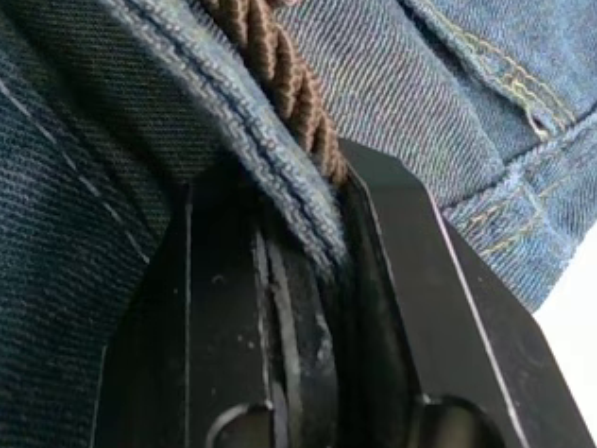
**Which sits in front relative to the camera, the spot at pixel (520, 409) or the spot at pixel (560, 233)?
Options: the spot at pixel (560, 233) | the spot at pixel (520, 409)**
the spot at pixel (520, 409)

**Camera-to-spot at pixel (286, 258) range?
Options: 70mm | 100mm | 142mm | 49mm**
70mm

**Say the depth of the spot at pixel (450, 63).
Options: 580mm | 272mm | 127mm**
127mm

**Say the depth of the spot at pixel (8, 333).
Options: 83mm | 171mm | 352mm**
83mm

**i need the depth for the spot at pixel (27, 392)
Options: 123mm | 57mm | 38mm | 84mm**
84mm

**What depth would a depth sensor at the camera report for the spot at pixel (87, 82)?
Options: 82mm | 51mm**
82mm

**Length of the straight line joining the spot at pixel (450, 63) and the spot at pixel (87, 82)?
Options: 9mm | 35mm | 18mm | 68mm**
68mm

